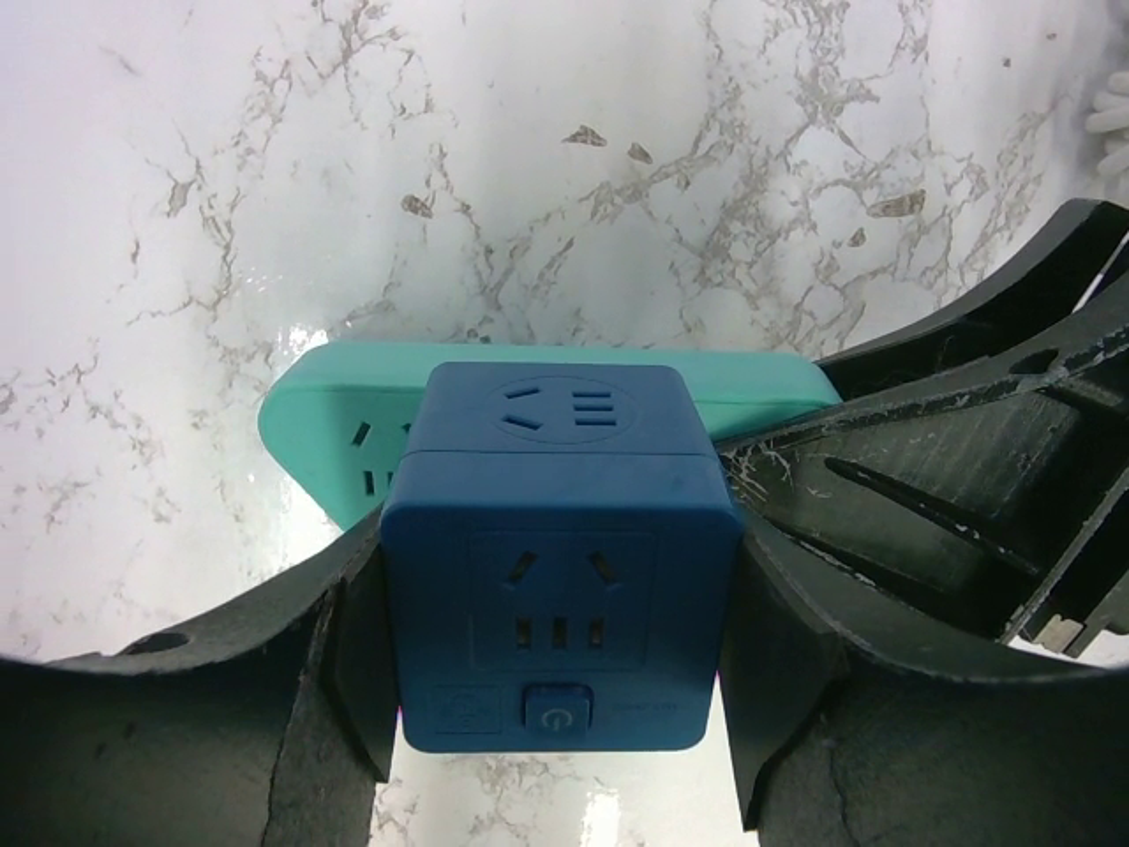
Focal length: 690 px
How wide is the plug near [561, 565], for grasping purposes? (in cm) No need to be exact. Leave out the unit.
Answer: 6
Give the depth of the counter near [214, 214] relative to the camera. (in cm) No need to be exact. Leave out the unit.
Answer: 22
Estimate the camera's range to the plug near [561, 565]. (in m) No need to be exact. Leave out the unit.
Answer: 0.11
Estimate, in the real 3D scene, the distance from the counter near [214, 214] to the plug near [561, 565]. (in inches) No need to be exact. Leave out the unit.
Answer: 7
